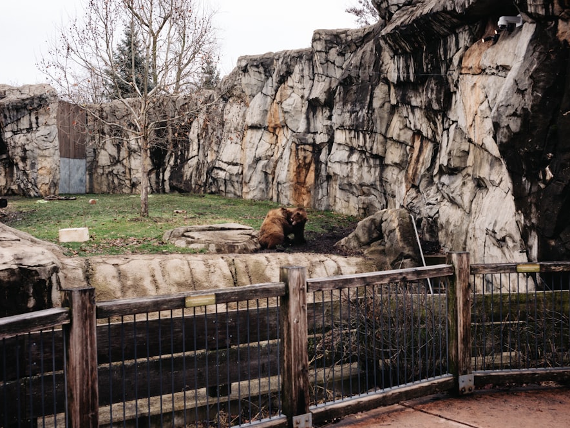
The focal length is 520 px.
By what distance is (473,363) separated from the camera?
23.1ft

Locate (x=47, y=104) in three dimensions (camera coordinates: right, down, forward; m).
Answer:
(-11.39, -5.23, 24.75)

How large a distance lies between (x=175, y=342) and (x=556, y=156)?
7127 mm

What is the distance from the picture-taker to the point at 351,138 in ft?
66.4

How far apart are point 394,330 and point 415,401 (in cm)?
269

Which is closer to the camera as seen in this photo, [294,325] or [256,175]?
[294,325]

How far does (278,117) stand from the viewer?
24814 millimetres

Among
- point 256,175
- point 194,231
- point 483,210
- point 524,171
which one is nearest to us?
point 524,171

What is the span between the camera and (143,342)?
640 cm

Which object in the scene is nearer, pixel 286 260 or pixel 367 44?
pixel 286 260

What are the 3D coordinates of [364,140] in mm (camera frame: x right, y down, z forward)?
(2983, -2752, 19413)

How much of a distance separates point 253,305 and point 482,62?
26.6 ft

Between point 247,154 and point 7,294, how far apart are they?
18899 millimetres

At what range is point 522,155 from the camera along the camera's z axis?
32.6ft

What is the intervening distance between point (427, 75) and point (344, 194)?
23.6 feet

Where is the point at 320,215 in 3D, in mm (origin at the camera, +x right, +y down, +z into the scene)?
(1449, 66, 21089)

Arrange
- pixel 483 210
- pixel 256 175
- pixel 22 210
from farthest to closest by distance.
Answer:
1. pixel 256 175
2. pixel 22 210
3. pixel 483 210

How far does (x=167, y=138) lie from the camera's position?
27.8 meters

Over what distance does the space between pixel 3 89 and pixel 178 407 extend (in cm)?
2337

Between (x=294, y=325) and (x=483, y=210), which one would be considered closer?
(x=294, y=325)

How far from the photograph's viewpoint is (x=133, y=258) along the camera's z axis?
11190 mm

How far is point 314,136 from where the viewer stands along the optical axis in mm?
22793

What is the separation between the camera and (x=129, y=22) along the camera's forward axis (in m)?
20.0
